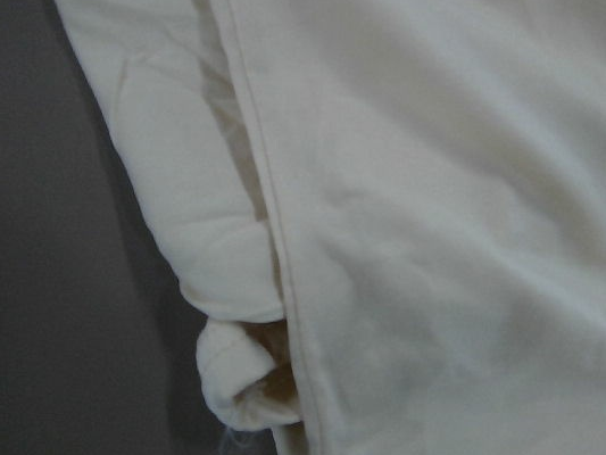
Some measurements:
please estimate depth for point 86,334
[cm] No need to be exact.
roughly 17 centimetres
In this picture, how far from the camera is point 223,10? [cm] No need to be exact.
roughly 15 centimetres
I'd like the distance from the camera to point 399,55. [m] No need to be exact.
roughly 0.16 metres
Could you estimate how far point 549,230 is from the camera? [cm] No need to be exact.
roughly 17 centimetres
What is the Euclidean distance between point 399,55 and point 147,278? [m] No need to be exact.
roughly 0.11 metres
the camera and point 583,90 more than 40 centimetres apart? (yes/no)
no
